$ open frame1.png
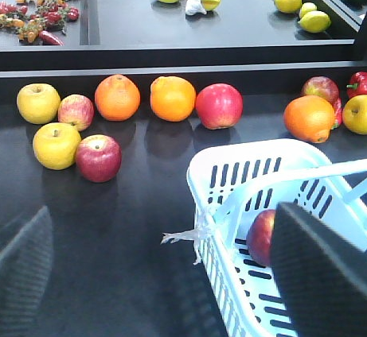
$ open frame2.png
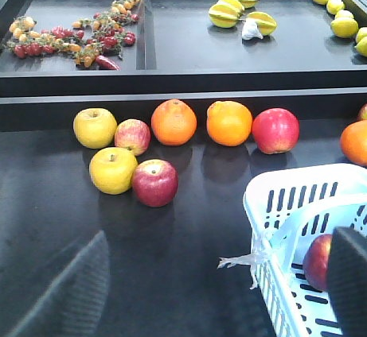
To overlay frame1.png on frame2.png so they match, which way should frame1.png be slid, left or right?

Right

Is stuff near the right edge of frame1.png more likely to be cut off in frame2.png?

Yes

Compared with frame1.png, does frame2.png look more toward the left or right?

Left

